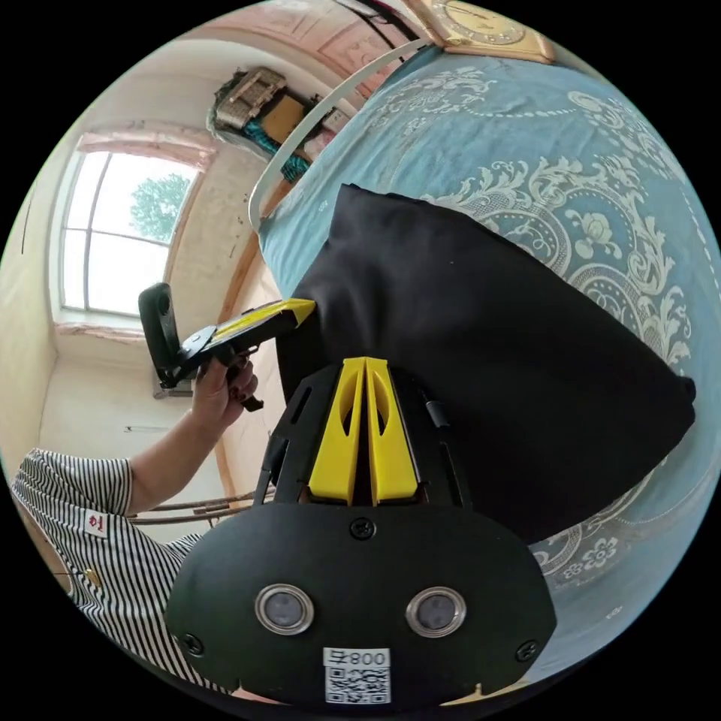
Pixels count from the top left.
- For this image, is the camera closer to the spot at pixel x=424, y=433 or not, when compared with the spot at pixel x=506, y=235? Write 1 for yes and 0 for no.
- 1
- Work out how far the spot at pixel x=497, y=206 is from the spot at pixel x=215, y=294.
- 338.7 cm.
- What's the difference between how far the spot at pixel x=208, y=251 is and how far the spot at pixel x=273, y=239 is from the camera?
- 157.2 cm.
